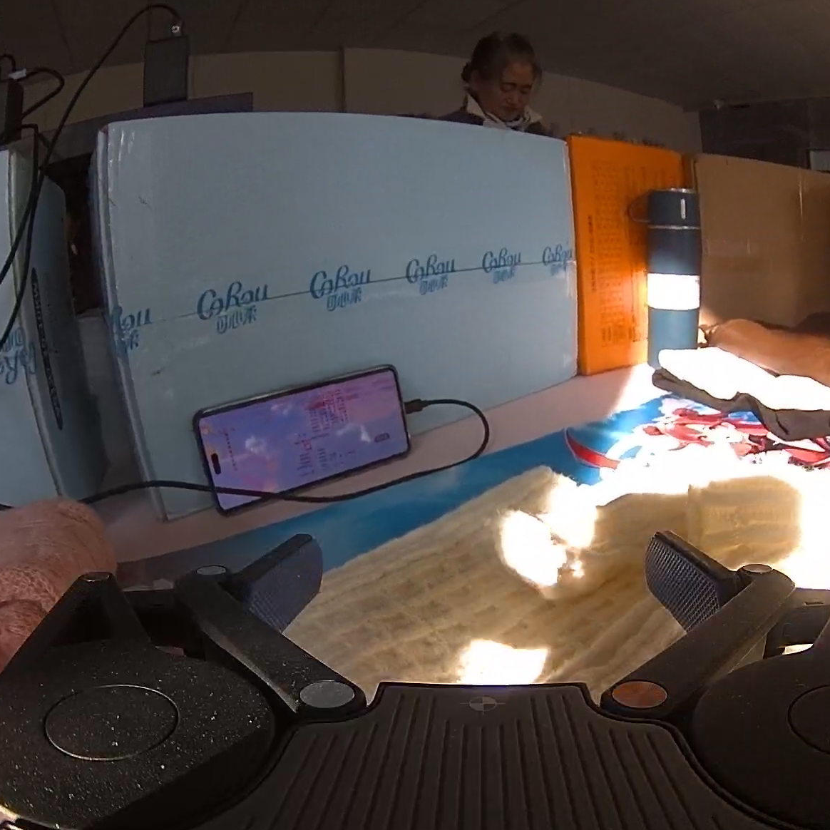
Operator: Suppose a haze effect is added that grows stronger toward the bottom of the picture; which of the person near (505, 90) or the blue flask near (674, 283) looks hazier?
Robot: the blue flask
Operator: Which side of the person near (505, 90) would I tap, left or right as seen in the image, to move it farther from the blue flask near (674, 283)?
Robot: right
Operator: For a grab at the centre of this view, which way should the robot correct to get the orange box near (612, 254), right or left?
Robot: right
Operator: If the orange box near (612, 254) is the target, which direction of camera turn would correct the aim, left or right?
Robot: right
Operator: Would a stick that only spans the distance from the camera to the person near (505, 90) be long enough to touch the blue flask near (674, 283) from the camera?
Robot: yes
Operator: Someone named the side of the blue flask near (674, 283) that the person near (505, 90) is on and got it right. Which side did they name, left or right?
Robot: left
